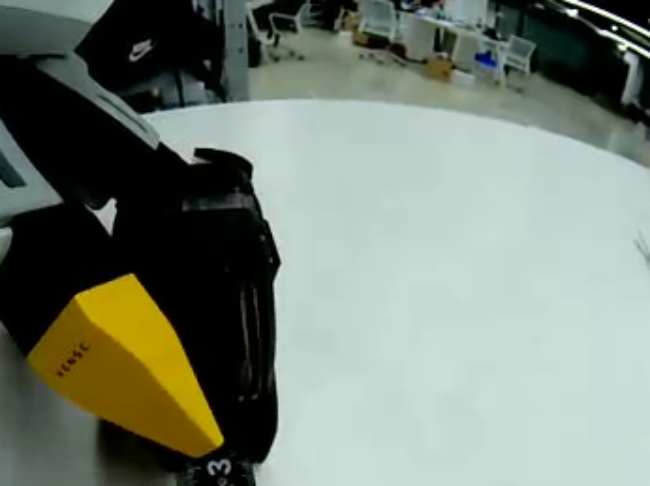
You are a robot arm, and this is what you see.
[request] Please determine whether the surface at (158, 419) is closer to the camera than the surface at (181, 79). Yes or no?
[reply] Yes
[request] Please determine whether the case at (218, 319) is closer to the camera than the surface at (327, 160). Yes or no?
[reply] Yes
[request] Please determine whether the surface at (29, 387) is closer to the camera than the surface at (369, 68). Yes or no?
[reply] Yes
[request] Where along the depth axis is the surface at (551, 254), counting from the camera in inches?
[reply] 10.7 in
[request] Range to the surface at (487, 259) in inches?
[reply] 9.7 in
